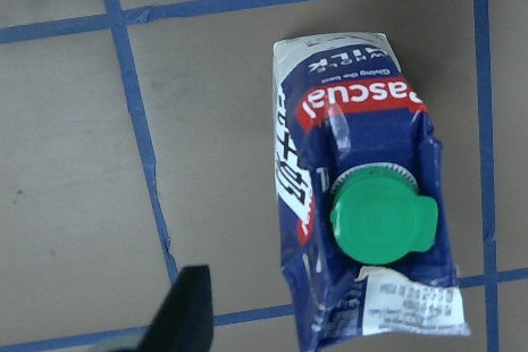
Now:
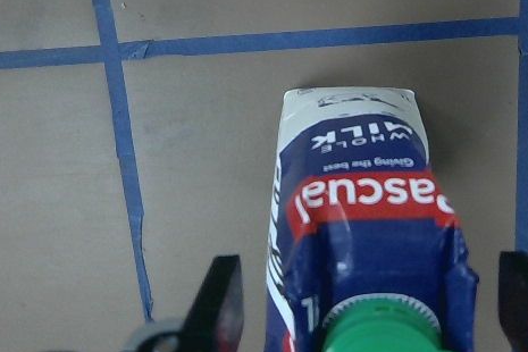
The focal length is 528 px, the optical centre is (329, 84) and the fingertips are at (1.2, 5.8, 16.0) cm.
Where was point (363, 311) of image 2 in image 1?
[361, 174]
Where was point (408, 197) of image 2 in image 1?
[387, 94]
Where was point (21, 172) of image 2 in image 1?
[41, 133]
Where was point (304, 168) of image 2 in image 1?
[305, 86]
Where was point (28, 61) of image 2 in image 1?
[41, 33]
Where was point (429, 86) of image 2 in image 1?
[399, 29]
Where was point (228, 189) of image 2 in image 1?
[230, 133]
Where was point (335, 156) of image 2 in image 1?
[329, 73]
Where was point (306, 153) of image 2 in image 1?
[305, 76]
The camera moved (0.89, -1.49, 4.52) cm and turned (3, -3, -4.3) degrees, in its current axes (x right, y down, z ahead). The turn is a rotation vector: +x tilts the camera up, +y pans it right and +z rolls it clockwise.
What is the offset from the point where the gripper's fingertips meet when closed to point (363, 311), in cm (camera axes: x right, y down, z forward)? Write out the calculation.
In image 1: (361, 174)
Lens distortion: small
Corrected for the turn = (361, 174) rotated by (-3, 3, 4.3) degrees = (381, 206)
Shift in y = 206 - 311 = -105 px
Pixels from centre = 206 - 84 = 122 px
Depth = (focal length * move down - pixels from centre * move ahead) / shift = (528 * (-1.49) - 122 * 4.52) / (-105) = (-786.72 - 551.44) / (-105) = -1338.16 / (-105) = 12.7 cm
Right of the camera = (x - centre x) * depth / focal length = (363 - 329) * 12.7 / 528 = 0.8 cm
Down from the camera = (y - centre y) * depth / focal length = (311 - 84) * 12.7 / 528 = 5.5 cm
From the fingertips = (right, down, depth) - fingertips = (0.8, 5.5, 12.7) - (1.2, 5.8, 16.0) = (-0.4, -0.3, -3.3) cm
Between the fingers? maybe
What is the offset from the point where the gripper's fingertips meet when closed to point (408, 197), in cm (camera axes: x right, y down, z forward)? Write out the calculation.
In image 1: (387, 94)
Lens distortion: small
Corrected for the turn = (387, 94) rotated by (-3, 3, 4.3) degrees = (413, 127)
Shift in y = 127 - 197 = -70 px
Pixels from centre = 127 - 84 = 43 px
Depth = (focal length * move down - pixels from centre * move ahead) / shift = (528 * (-1.49) - 43 * 4.52) / (-70) = (-786.72 - 194.36) / (-70) = -981.08 / (-70) = 14.0 cm
Right of the camera = (x - centre x) * depth / focal length = (408 - 329) * 14.0 / 528 = 2.1 cm
Down from the camera = (y - centre y) * depth / focal length = (197 - 84) * 14.0 / 528 = 3.0 cm
From the fingertips = (right, down, depth) - fingertips = (2.1, 3.0, 14.0) - (1.2, 5.8, 16.0) = (0.9, -2.8, -2.0) cm
Between the fingers? no
